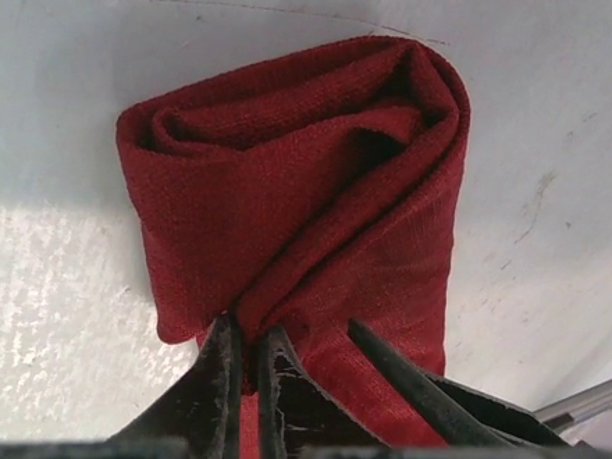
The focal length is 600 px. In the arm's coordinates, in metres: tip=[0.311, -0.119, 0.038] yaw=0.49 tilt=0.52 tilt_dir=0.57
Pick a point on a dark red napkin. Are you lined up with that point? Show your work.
Dark red napkin: at (294, 160)
Going straight down, the gripper lands at: (235, 303)
Offset right in the image ≈ 0.018 m
Offset up in the image ≈ 0.038 m
Image right, in the arm's axes = (cos(yaw), sin(yaw)) = (cos(0.49), sin(0.49)) = (0.882, 0.471)
Image up, in the arm's axes = (-sin(yaw), cos(yaw)) = (-0.471, 0.882)
Move = offset right × image right + offset up × image up = 0.018 × (0.882, 0.471) + 0.038 × (-0.471, 0.882) = (-0.002, 0.042) m
Target = tip + move = (0.311, -0.119) + (-0.002, 0.042) = (0.309, -0.077) m
Length of the move = √((-0.002)² + 0.042²) = 0.042 m
Lined up (within 0.02 m)? 0.042 ≥ 0.02, so no
